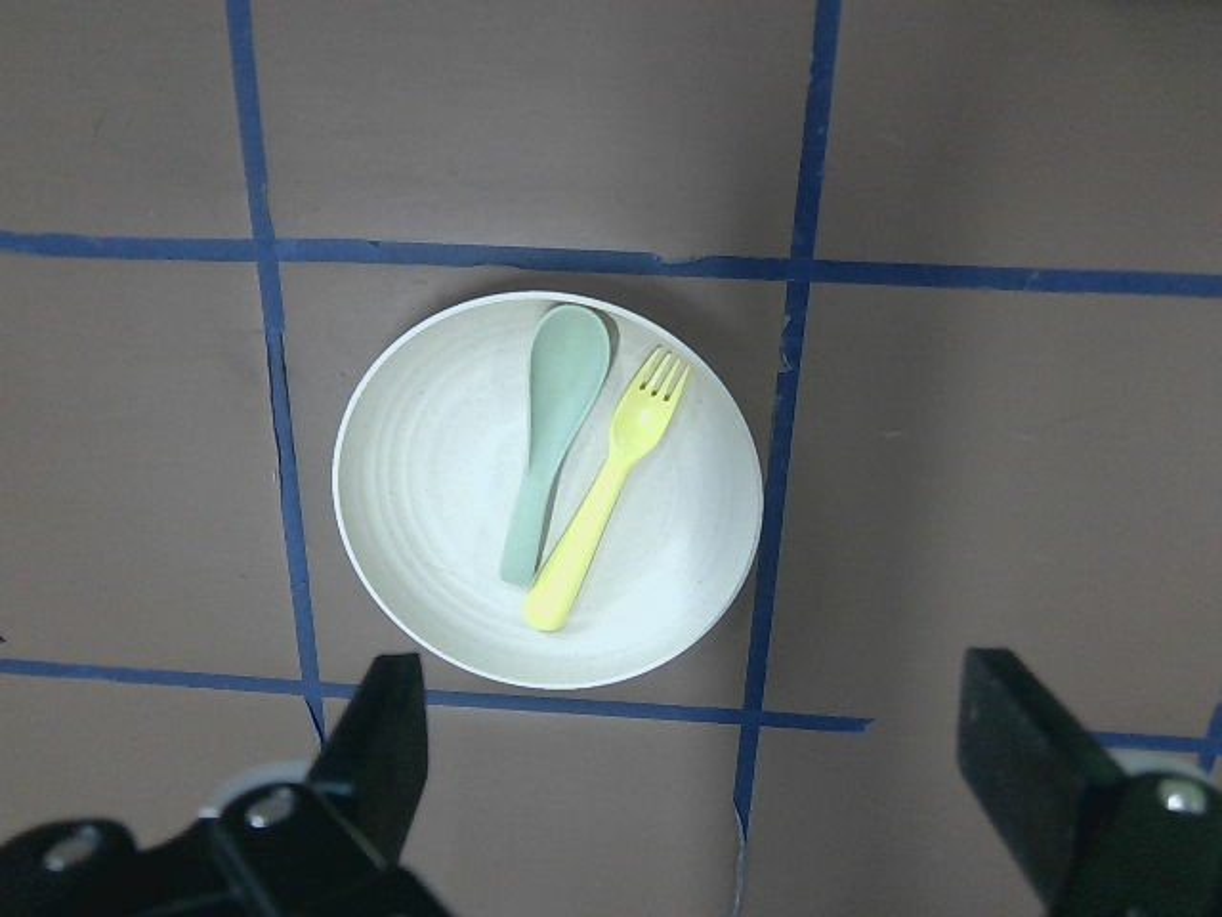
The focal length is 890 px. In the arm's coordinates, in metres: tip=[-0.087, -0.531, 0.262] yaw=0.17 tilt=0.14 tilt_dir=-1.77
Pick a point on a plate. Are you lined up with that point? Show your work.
Plate: pixel (430, 497)
Going straight down, the gripper lands at: (692, 364)
Gap right in the picture ≈ -0.127 m
Gap up in the picture ≈ -0.071 m
Picture right, in the arm's axes = (cos(yaw), sin(yaw)) = (cos(0.17), sin(0.17)) = (0.986, 0.169)
Picture up, in the arm's axes = (-sin(yaw), cos(yaw)) = (-0.169, 0.986)
Move = gap right × picture right + gap up × picture up = -0.127 × (0.986, 0.169) + (-0.071) × (-0.169, 0.986) = (-0.113, -0.091) m
Goal = tip + move = (-0.087, -0.531) + (-0.113, -0.091) = (-0.200, -0.622) m
Distance to move = √((-0.113)² + (-0.091)²) = 0.145 m
Lined up (within 0.02 m)? 0.145 ≥ 0.02, so no
